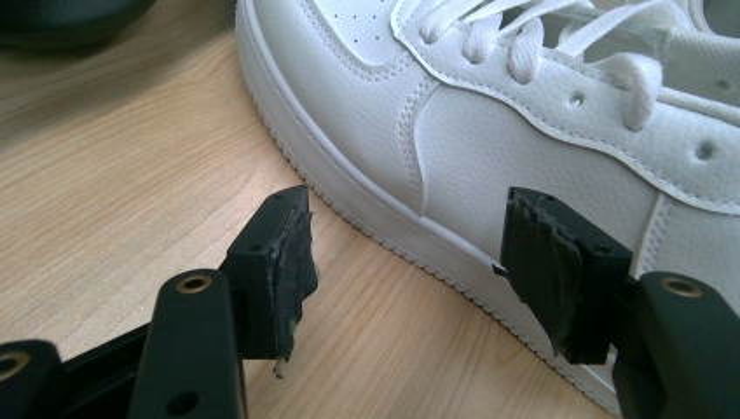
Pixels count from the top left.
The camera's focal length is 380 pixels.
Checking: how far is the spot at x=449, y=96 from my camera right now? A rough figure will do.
Approx. 5 in.

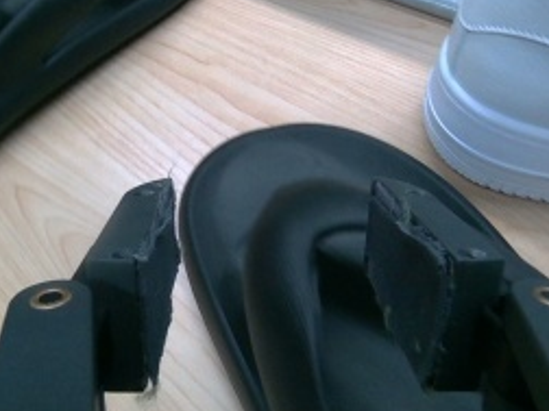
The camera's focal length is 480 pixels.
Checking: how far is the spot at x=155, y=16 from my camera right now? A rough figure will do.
Approx. 12 in.

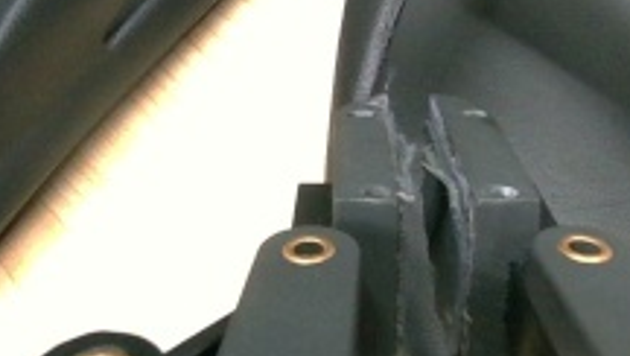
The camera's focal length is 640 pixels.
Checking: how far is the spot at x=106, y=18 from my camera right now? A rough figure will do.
Approx. 7 in.

